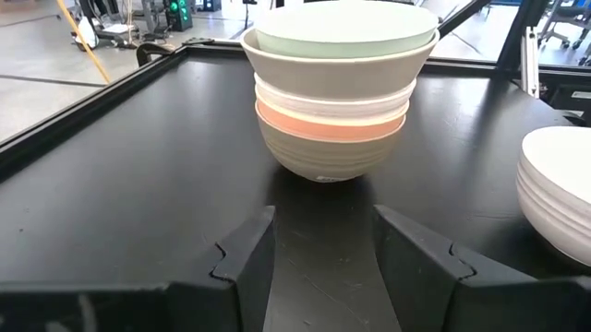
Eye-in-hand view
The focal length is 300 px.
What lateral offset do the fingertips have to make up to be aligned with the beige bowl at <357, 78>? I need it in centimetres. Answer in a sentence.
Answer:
The off-center distance of the beige bowl at <357, 78> from the gripper centerline is 3 centimetres right.
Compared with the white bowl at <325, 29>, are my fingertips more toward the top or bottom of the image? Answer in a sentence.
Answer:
The fingertips are nearer the bottom of the image than the white bowl at <325, 29>.
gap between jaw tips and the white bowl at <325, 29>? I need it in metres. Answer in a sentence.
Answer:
Measured at the fingertips, my distance to the white bowl at <325, 29> is 0.25 metres.
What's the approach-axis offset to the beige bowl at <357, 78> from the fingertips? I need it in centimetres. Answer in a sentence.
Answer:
Projected onto the approach axis, the distance from the fingertips to the beige bowl at <357, 78> comes to 12 centimetres.
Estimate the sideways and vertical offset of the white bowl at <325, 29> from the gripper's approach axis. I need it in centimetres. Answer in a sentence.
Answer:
To center the white bowl at <325, 29> on the tool axis, the gripper moves 2 centimetres right and 9 centimetres up.
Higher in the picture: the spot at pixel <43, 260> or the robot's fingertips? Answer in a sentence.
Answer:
The robot's fingertips are higher in the picture.
